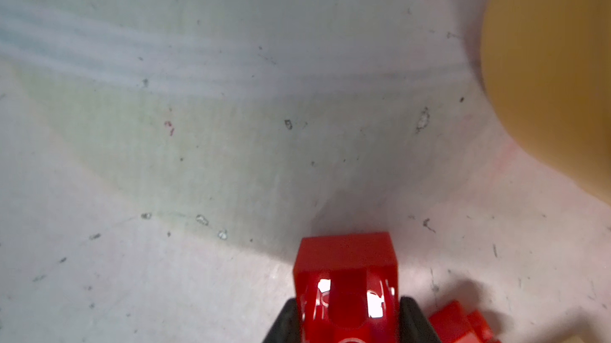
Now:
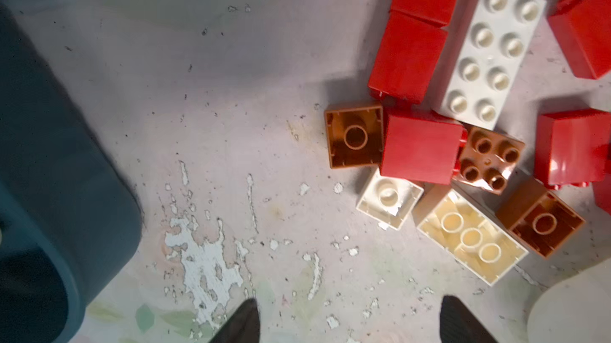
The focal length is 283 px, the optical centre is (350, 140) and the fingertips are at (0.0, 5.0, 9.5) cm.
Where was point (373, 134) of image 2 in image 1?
out of view
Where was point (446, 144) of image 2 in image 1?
out of view
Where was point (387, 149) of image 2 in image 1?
out of view
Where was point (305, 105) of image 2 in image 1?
out of view
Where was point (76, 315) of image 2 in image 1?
out of view
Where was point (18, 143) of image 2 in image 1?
out of view
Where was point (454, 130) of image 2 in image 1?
out of view
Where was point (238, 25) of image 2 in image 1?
[197, 241]
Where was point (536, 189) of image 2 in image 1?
out of view
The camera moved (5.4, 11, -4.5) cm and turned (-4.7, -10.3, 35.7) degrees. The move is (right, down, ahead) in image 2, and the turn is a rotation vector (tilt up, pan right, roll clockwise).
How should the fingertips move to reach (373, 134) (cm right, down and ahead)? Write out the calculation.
Same point in image 1: out of view, so can't triangulate
Estimated depth ≈ 16.3 cm
Right of the camera = (x - centre x) × depth / focal length = (373 - 350) × 16.3 / 283 = 1.3 cm
Down from the camera = (y - centre y) × depth / focal length = (134 - 140) × 16.3 / 283 = -0.3 cm
From the fingertips = (right, down, depth) - fingertips = (1.3, -0.3, 16.3) - (0.0, 5.0, 9.5) = (1.3, -5.3, 6.8) cm
Between the fingers? no
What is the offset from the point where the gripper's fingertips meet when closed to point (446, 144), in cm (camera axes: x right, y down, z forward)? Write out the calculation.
Same point in image 1: out of view, so can't triangulate
Estimated depth ≈ 15.1 cm
Right of the camera = (x - centre x) × depth / focal length = (446 - 350) × 15.1 / 283 = 5.1 cm
Down from the camera = (y - centre y) × depth / focal length = (144 - 140) × 15.1 / 283 = 0.2 cm
From the fingertips = (right, down, depth) - fingertips = (5.1, 0.2, 15.1) - (0.0, 5.0, 9.5) = (5.1, -4.8, 5.6) cm
Between the fingers? no
